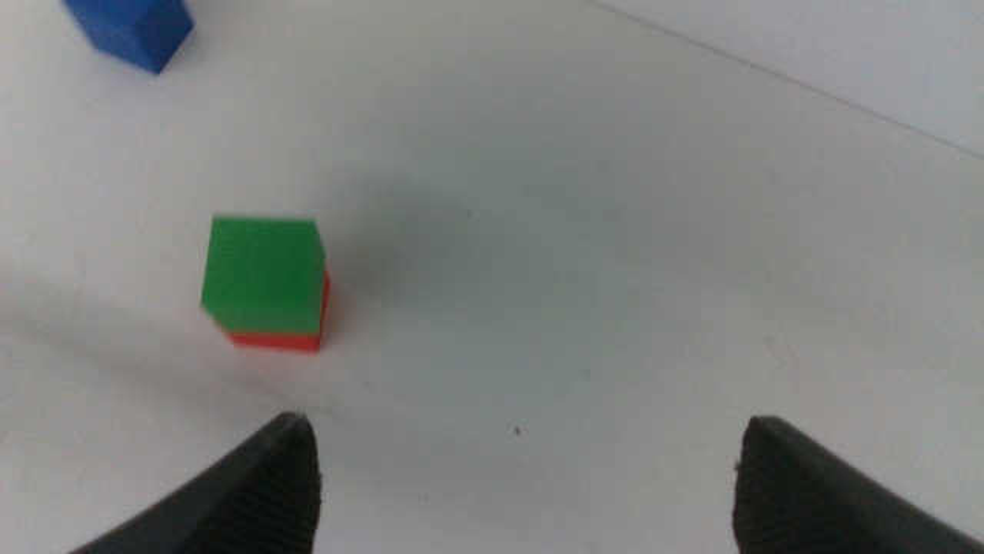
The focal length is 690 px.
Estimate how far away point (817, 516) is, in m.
0.092
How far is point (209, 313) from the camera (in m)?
0.362
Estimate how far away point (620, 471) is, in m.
0.436
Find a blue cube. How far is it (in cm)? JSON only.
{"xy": [139, 30], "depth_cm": 46.0}
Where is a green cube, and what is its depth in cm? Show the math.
Location: (265, 266)
Endpoints: (204, 272), (322, 278)
Span in pixels = √((322 - 204)² + (278 - 272)²) = 118 px
Real span ≈ 5.9 cm
Depth = focal length · real span / span in pixels = 690 · 5.9 / 118 = 34.5 cm
